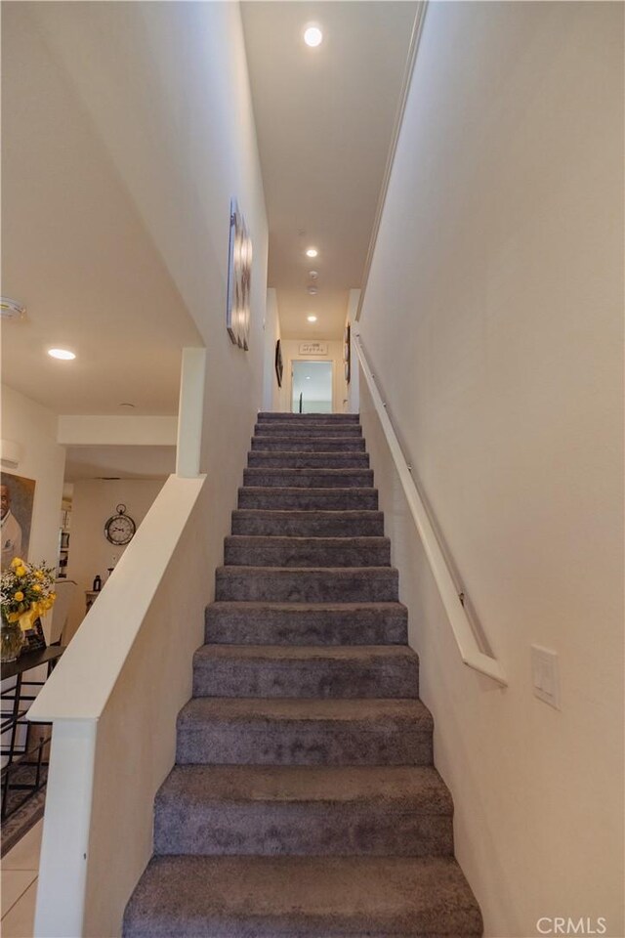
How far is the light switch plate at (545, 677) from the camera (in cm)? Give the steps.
Endpoints: (544, 647), (547, 705)
Physical size ~ 12.9 cm
Size in pixels = sqrt((547 - 544)**2 + (705 - 647)**2) = 58 px
Focal length ~ 430 px
Depth = focal length * physical size / size in pixels = 430 * 12.9 / 58 = 95.6 cm
